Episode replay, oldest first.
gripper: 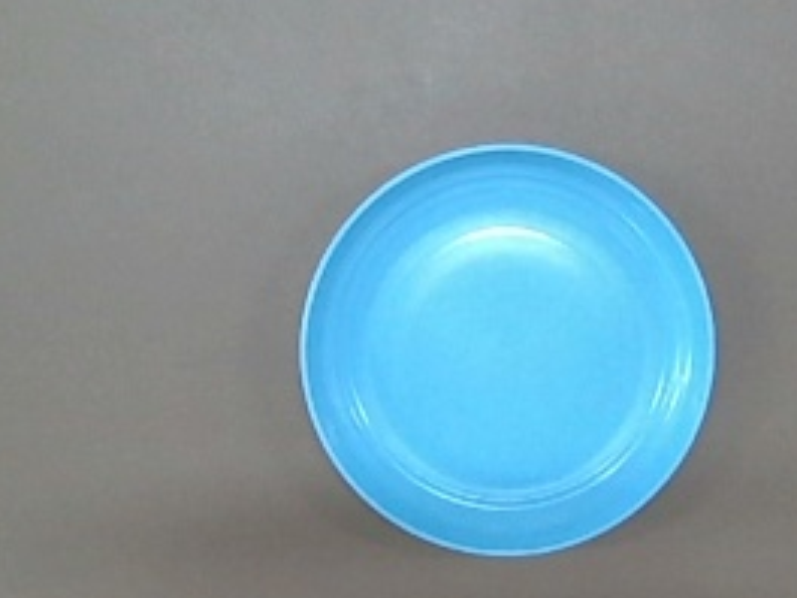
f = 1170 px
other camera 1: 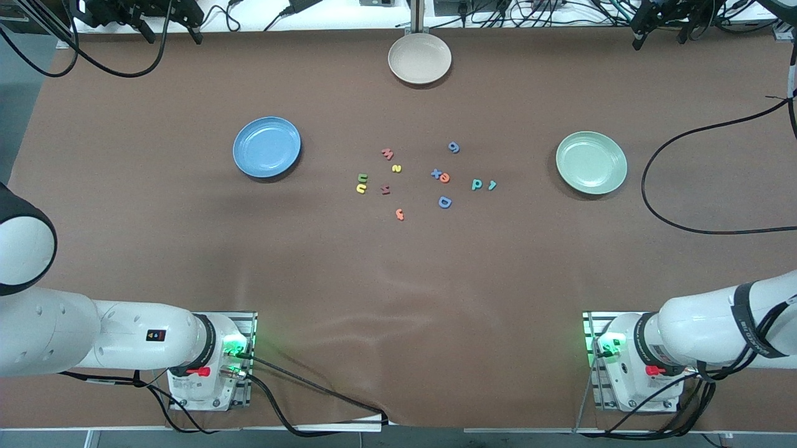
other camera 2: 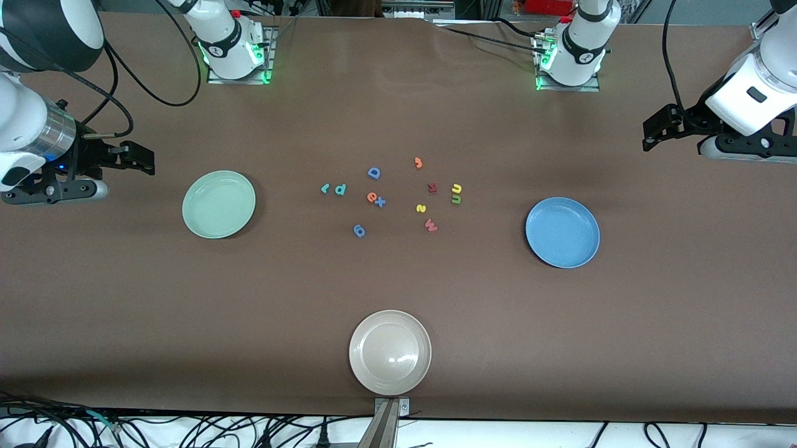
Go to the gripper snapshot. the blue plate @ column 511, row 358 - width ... 0.198 meters
